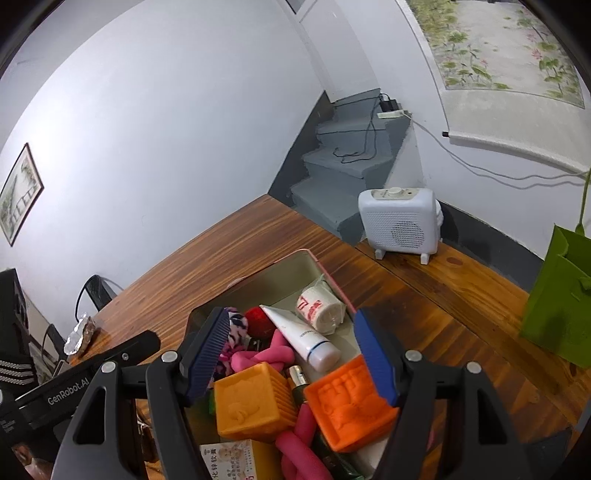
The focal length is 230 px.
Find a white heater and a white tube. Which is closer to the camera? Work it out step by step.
White heater: pixel (401, 222), depth ~ 57.9 cm
White tube: pixel (301, 338), depth ~ 19.9 cm
Depths: 19.9 < 57.9
Answer: white tube
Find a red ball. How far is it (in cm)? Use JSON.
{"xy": [259, 321], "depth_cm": 23.8}
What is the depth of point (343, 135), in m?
1.38
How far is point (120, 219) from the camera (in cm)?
155.2
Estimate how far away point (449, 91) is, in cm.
56.9
